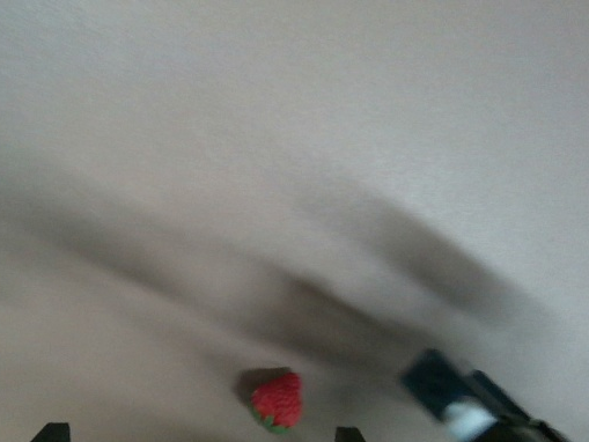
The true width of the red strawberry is 3.0 centimetres.
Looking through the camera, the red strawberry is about 27.1 centimetres away.
